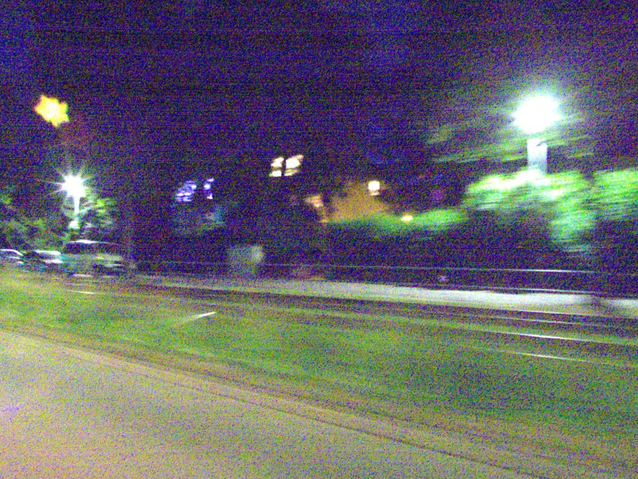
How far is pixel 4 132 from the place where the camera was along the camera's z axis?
38310 mm

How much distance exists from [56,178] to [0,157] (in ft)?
28.8

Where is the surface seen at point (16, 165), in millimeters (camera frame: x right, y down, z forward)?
(-27243, -5930, 44215)

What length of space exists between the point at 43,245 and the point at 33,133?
9558mm

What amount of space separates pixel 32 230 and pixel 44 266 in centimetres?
1628

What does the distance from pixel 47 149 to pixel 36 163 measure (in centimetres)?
149

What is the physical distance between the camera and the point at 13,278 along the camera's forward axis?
2918 centimetres

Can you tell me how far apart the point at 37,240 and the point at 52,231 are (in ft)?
6.22

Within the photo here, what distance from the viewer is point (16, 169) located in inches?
1778

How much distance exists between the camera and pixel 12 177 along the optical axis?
144ft

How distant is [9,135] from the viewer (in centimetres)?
3921

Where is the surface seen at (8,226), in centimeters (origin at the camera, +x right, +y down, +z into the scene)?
(-2817, -103, 4461)

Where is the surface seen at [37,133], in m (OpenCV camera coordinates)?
(-26.28, -8.81, 45.68)

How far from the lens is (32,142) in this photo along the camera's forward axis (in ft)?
147

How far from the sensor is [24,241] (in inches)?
1733

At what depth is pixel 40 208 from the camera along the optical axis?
4578cm

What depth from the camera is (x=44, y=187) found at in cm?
4584

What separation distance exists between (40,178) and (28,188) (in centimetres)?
134
